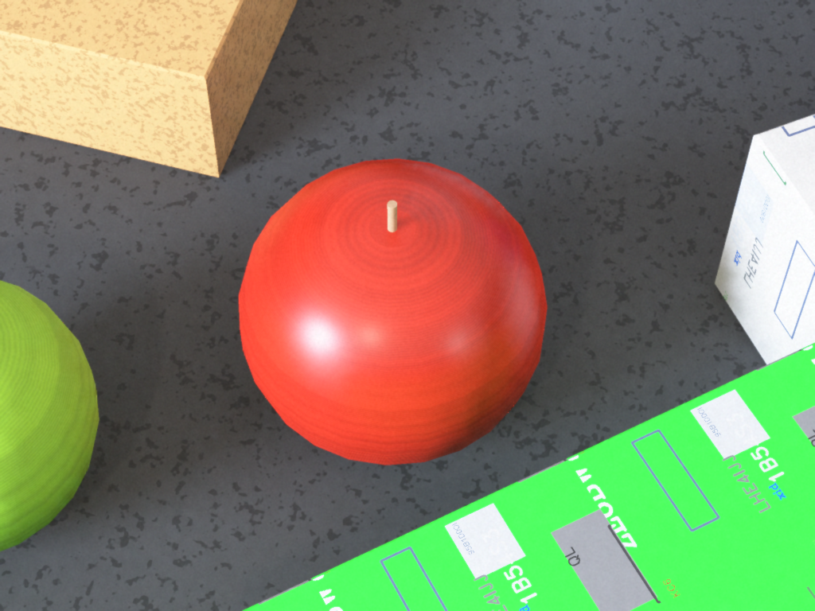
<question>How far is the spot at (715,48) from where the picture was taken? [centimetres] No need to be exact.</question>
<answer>approx. 59 centimetres</answer>
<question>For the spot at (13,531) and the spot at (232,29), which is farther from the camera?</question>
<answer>the spot at (232,29)</answer>
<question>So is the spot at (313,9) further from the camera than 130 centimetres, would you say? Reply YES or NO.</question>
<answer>NO</answer>
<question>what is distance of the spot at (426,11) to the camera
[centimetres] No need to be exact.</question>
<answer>approx. 60 centimetres</answer>
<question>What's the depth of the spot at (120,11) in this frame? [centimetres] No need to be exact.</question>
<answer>approx. 53 centimetres</answer>
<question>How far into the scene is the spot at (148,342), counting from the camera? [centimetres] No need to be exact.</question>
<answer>approx. 52 centimetres</answer>
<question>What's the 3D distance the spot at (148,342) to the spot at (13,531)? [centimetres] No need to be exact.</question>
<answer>approx. 9 centimetres</answer>
